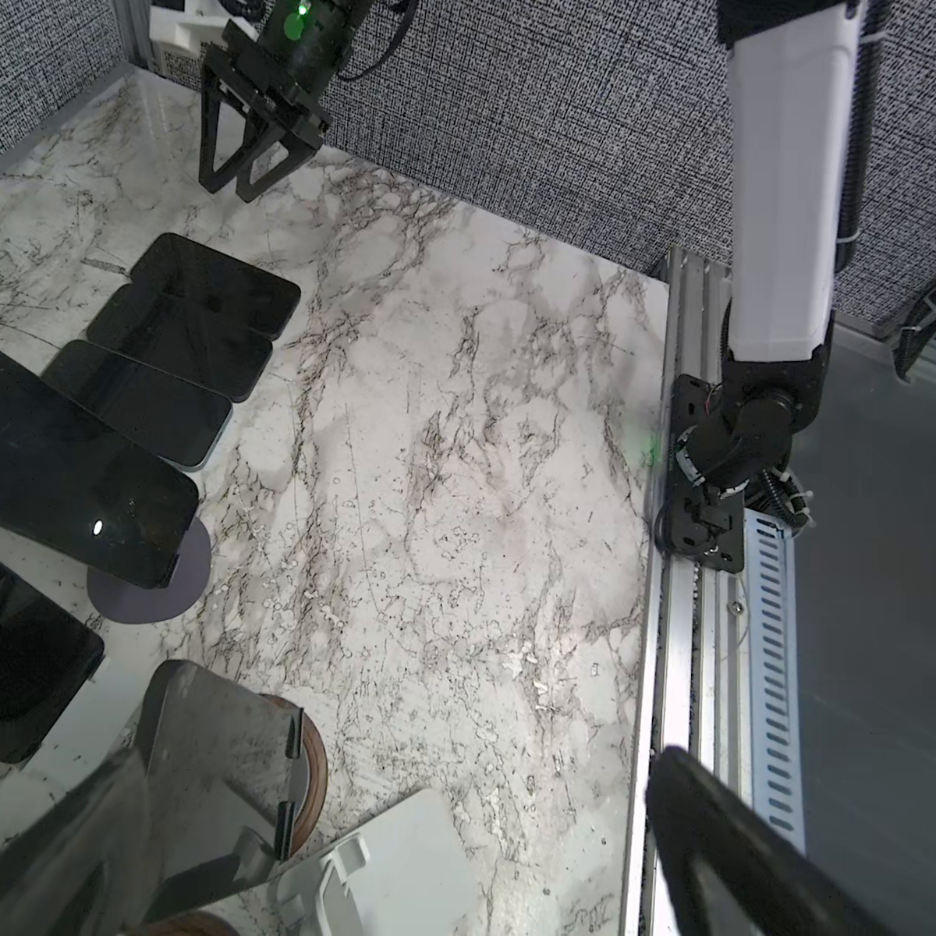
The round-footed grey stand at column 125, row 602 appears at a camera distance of 363 mm.
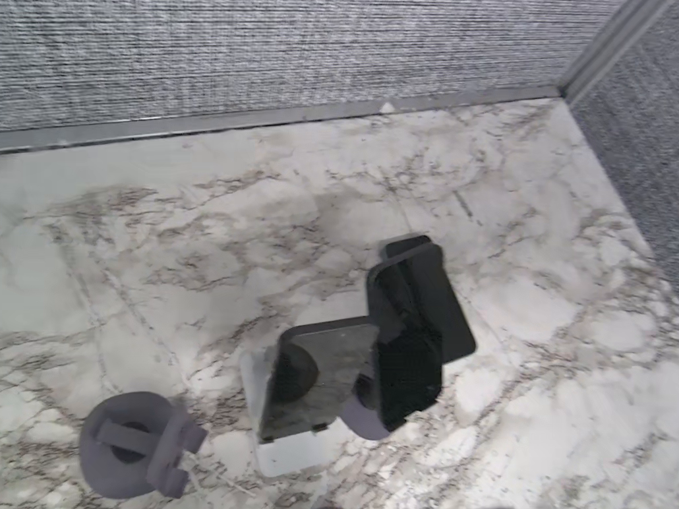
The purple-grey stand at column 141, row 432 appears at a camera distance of 364 mm.
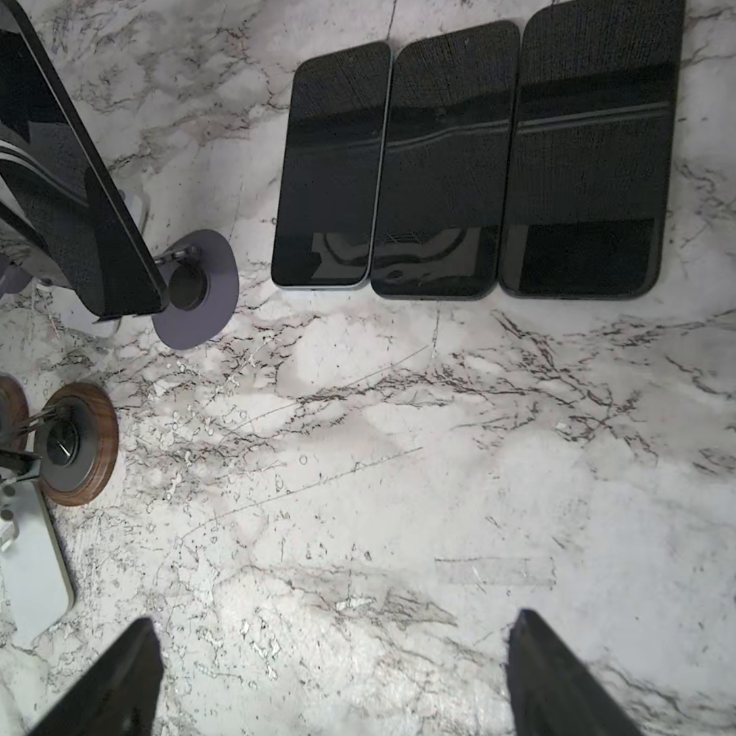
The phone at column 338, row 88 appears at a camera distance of 295 mm.
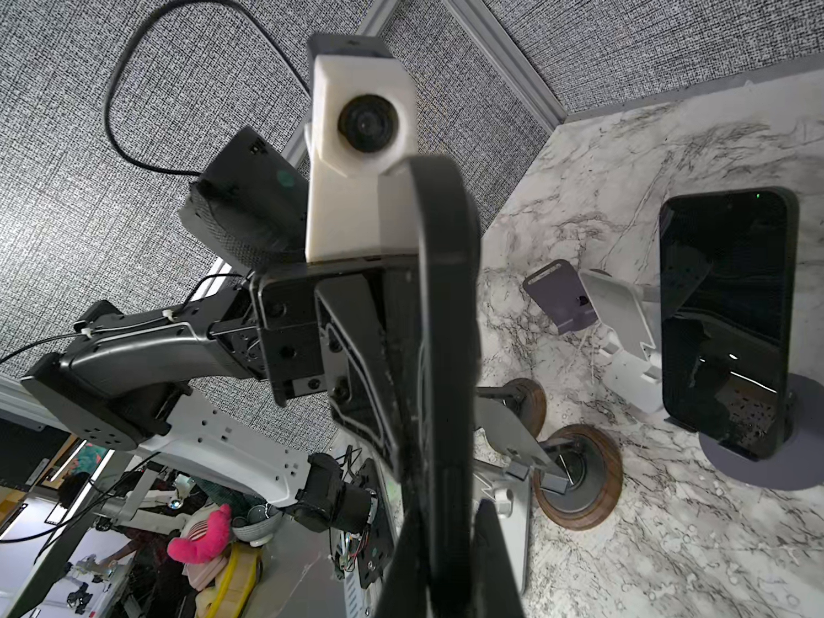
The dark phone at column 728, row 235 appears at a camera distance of 203 mm.
